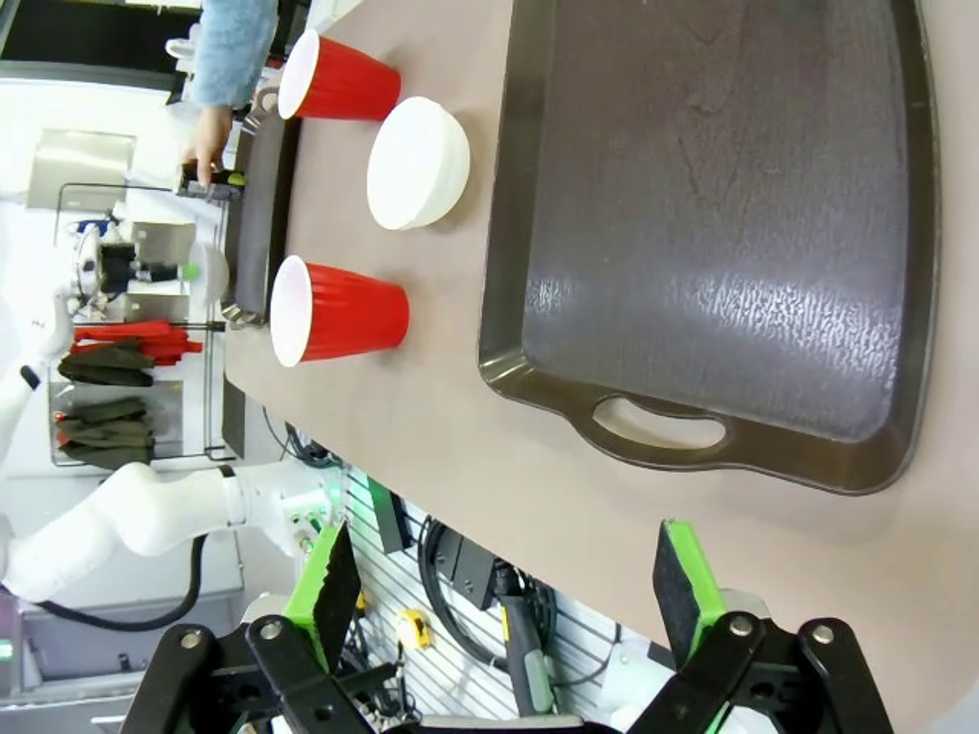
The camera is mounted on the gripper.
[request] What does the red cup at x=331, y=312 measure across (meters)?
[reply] about 0.076 m
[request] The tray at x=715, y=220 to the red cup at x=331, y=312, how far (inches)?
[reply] about 12.0 in
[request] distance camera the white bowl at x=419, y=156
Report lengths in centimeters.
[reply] about 40.9 cm
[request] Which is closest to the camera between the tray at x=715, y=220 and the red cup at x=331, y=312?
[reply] the tray
